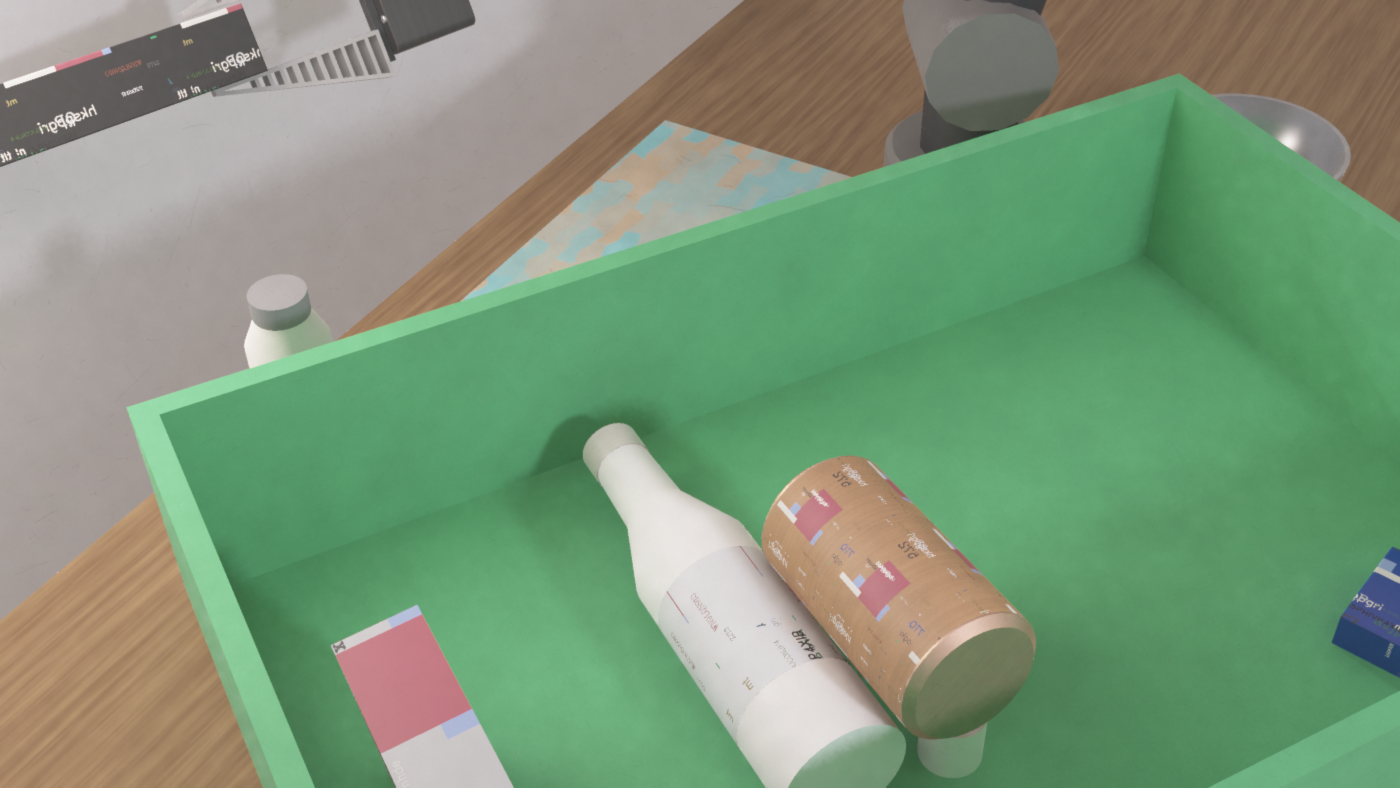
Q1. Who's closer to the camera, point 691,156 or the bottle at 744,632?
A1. the bottle at 744,632

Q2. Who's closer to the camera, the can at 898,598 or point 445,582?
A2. the can at 898,598

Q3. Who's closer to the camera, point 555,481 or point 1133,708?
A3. point 1133,708

